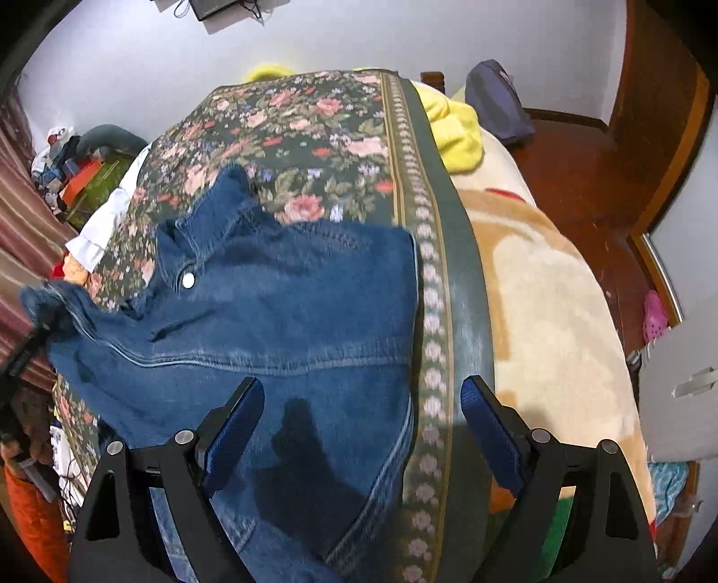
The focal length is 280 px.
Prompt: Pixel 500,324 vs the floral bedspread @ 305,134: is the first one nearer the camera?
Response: yes

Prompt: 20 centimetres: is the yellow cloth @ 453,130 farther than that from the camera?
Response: yes

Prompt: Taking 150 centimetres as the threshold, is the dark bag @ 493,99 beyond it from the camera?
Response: no

